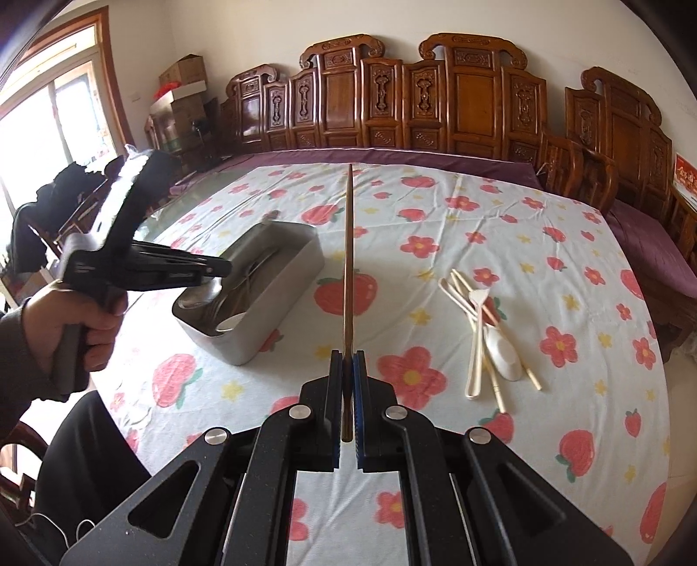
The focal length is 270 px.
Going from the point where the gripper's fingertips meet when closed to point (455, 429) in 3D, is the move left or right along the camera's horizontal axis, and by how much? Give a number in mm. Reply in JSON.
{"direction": "right", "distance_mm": 93}

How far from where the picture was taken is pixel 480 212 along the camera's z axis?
0.440 m

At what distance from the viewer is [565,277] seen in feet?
0.981

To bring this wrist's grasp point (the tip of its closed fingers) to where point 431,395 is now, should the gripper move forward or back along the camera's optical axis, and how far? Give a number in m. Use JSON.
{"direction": "forward", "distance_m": 0.097}

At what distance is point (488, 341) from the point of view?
0.783ft

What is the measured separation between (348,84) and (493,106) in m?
0.743

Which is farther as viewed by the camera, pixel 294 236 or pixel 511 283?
pixel 294 236

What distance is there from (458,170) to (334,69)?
0.917 m

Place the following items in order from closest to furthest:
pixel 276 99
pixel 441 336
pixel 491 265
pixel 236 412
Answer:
pixel 236 412
pixel 441 336
pixel 491 265
pixel 276 99

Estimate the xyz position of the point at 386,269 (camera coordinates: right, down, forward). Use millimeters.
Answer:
(52, -33, 358)

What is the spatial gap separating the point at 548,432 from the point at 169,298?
0.545m

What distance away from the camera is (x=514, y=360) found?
220 millimetres

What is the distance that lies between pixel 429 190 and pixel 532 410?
472mm

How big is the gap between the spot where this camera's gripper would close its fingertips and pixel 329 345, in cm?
15.6

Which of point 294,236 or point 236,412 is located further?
point 294,236

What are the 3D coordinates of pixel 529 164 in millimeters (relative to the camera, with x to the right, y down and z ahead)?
(807, -573, 883)

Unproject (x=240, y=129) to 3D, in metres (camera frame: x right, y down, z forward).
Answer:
(-0.769, -1.180, 1.561)

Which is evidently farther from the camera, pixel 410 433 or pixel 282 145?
pixel 282 145

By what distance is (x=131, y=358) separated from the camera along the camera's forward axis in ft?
0.974

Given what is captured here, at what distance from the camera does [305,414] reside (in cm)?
7.9

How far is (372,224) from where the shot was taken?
0.447 meters

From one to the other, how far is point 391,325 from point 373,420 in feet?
0.704

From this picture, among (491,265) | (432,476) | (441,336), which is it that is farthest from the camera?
(491,265)

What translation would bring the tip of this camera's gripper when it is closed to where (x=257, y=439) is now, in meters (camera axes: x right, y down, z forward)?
(-0.027, 0.005, -0.063)

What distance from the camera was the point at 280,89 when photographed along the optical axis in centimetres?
127.0

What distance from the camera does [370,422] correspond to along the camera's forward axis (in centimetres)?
7.8

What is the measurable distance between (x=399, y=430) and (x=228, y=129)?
7.171 ft
